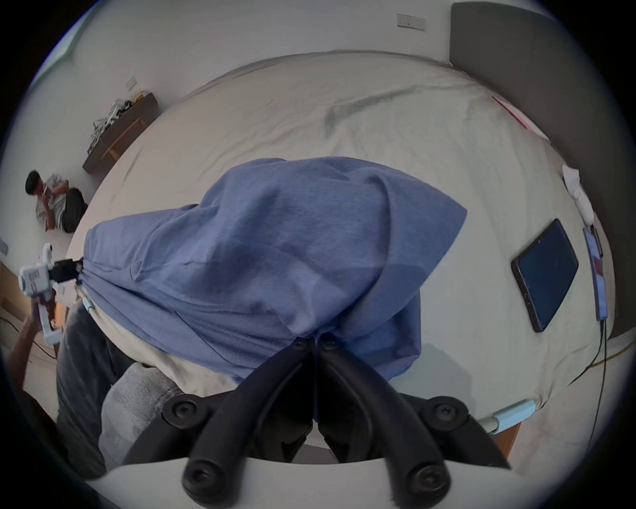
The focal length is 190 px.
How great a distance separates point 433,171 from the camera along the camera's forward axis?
0.520 ft

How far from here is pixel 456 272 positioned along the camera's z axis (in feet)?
0.389

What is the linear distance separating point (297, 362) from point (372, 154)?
7.74 inches

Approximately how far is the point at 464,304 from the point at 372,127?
224 mm

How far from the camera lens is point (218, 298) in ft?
0.366

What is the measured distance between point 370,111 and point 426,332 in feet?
0.945

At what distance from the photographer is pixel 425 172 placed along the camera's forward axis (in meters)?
0.159

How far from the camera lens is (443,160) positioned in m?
0.163

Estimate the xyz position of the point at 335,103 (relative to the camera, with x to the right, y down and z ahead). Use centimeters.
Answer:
(2.7, -24.7, 24.3)

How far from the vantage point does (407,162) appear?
0.167 m

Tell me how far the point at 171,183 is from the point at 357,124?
11.41 inches

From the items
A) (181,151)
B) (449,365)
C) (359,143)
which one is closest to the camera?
(449,365)

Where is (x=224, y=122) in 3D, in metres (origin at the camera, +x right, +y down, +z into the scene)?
(-0.188, -0.266, 0.286)

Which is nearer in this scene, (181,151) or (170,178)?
(170,178)

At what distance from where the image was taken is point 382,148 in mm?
179

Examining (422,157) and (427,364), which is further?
(422,157)

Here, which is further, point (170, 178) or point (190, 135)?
point (190, 135)

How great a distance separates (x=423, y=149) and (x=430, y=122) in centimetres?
8.8

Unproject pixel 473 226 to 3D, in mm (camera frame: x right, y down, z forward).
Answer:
(138, -25, 129)

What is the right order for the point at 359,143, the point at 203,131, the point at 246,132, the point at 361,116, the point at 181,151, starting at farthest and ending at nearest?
the point at 203,131 > the point at 181,151 > the point at 246,132 > the point at 361,116 > the point at 359,143

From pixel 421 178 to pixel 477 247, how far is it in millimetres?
84

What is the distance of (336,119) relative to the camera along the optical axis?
8.49 inches

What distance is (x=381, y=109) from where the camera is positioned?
0.726 feet
